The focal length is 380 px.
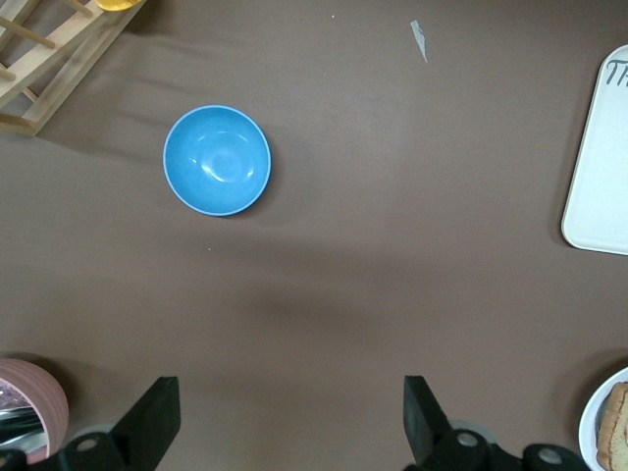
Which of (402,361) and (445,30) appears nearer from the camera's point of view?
(445,30)

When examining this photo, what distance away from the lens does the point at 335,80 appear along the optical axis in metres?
0.497

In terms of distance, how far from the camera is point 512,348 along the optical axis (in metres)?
0.549

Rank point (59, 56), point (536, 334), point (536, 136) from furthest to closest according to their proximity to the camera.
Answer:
point (536, 334)
point (536, 136)
point (59, 56)

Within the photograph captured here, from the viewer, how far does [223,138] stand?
499 mm

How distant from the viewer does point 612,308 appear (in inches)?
21.11

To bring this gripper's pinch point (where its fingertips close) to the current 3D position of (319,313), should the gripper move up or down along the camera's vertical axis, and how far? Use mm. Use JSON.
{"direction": "down", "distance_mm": 44}

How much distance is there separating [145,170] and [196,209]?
4.25 inches

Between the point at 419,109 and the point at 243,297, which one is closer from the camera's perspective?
the point at 419,109

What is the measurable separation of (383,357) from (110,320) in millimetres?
407

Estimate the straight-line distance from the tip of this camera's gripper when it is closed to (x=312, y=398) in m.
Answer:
0.443

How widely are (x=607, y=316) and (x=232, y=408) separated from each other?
0.566m

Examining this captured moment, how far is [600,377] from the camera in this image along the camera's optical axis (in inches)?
21.77

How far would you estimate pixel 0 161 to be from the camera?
0.526 meters

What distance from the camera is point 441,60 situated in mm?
490

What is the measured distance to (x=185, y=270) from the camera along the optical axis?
54.4 cm

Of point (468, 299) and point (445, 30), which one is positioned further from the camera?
point (468, 299)

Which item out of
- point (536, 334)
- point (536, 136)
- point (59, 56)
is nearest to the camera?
point (59, 56)

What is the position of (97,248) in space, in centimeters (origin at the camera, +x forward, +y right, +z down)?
(54.2, -31.5, 1.3)

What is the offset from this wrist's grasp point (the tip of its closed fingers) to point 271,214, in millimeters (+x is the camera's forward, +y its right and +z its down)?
(363, -53, -97)

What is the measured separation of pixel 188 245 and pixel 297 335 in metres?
0.202

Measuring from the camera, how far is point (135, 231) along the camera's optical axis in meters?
0.537

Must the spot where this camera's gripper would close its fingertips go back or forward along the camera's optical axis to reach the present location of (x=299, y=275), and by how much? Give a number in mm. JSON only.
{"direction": "forward", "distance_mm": 376}

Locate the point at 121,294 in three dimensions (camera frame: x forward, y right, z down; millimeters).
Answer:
(552, -286, 81)

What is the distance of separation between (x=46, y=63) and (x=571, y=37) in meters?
0.643

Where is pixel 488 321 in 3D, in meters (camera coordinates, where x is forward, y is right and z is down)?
(0.543, 0.246, 0.117)

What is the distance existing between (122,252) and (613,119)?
0.691m
